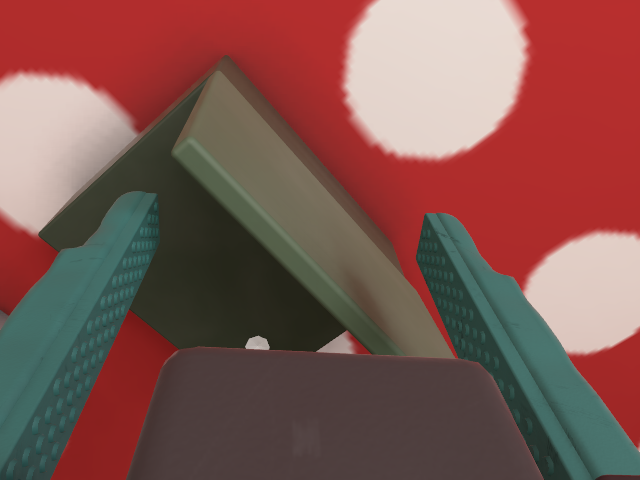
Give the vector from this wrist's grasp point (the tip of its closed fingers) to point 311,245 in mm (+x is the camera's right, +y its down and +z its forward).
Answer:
(6, 6, -5)

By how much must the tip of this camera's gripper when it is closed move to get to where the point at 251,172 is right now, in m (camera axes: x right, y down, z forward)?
(-0.012, -0.016, -0.006)

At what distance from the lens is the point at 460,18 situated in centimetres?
31.9

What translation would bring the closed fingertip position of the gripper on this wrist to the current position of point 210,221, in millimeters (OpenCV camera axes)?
(-53, -6, 137)

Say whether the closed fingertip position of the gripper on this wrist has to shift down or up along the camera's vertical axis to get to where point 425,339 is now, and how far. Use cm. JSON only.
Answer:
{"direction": "down", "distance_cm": 4.5}

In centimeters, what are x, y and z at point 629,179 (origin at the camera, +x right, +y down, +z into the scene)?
(21.4, -4.2, 37.3)

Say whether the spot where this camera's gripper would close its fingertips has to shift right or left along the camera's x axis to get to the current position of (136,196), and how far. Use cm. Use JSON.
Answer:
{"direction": "left", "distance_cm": 4.4}

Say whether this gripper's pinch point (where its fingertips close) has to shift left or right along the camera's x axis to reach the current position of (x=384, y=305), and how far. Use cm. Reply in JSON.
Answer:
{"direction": "right", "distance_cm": 3.2}

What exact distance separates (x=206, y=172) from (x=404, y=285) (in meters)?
0.17

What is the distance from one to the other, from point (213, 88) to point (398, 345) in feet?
0.39

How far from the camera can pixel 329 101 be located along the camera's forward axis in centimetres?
33.8

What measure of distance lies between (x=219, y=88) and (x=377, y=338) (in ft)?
0.40

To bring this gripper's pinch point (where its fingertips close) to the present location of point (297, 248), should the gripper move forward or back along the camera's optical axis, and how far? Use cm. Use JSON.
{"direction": "back", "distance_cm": 1.8}

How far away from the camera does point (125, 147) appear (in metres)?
0.33

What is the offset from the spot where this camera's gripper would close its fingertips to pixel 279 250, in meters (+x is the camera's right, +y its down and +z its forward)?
(-0.003, 0.007, -0.019)

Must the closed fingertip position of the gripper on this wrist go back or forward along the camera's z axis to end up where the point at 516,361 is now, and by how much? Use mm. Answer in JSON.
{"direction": "back", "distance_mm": 63}

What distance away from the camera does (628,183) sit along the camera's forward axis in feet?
1.23

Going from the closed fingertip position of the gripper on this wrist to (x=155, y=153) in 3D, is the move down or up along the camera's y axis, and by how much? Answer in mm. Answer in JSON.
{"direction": "up", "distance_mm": 42}

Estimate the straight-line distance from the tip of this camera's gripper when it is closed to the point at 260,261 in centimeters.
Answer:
15.4

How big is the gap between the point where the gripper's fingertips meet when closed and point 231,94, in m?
0.10
